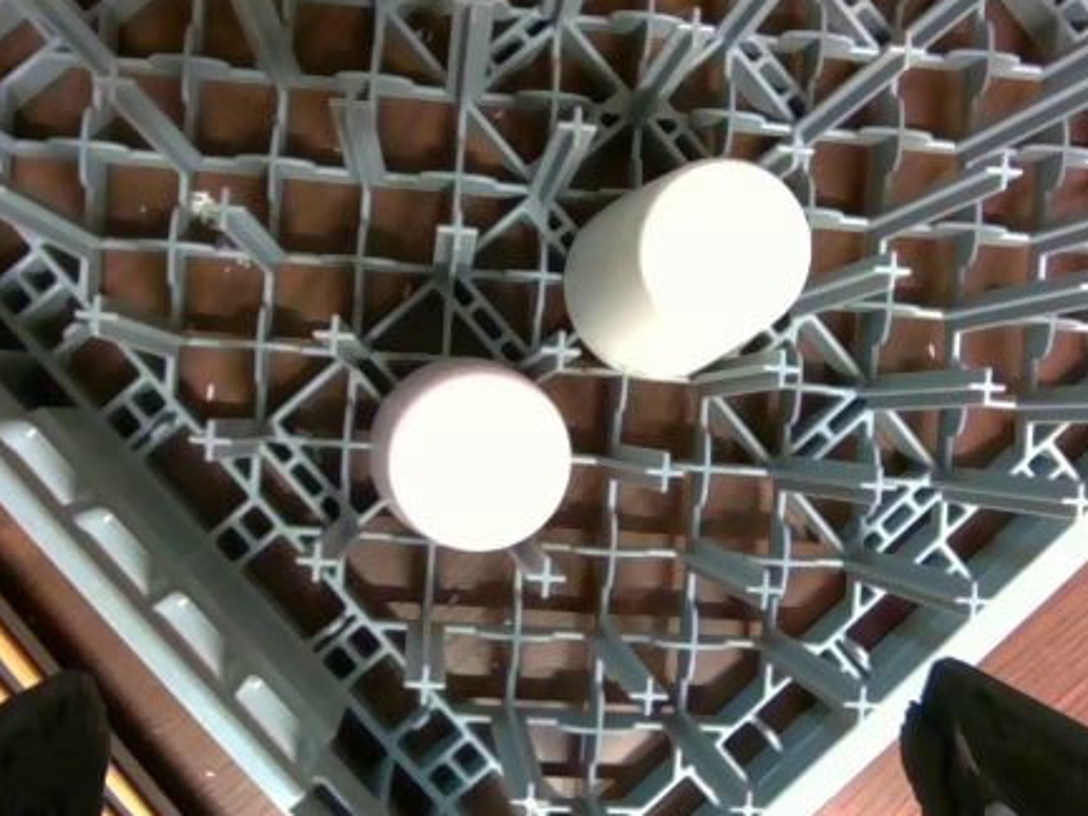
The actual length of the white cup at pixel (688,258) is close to 0.090 meters.
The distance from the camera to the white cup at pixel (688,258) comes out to 0.258 meters.
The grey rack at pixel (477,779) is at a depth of 0.351 meters.
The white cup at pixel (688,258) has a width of 0.061 meters.
